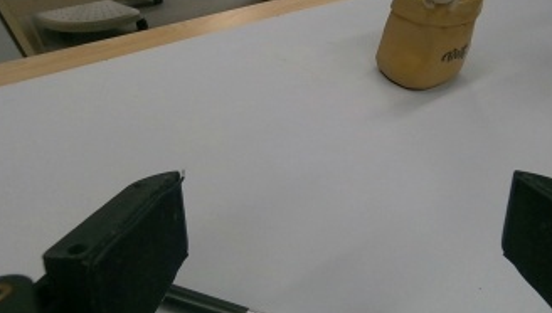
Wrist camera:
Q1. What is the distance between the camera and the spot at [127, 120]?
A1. about 31.1 centimeters

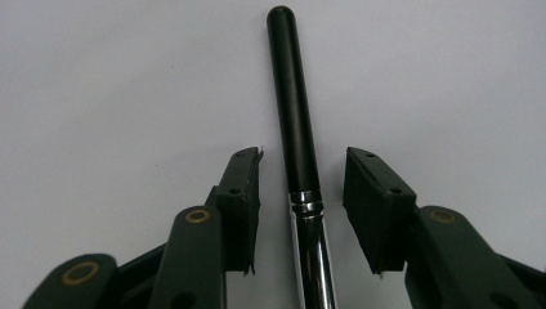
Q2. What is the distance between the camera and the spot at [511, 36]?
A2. about 11.9 centimeters

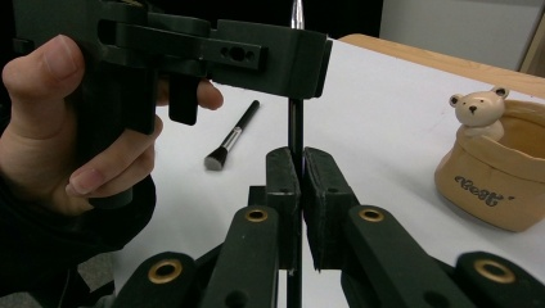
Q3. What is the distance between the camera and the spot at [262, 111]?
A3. about 42.1 centimeters

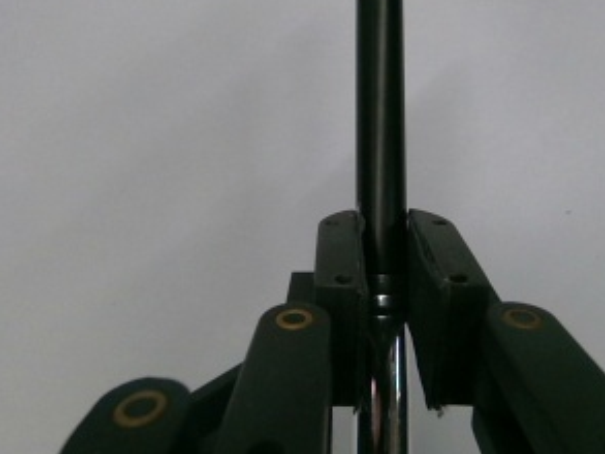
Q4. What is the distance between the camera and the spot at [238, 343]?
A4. about 15.3 centimeters

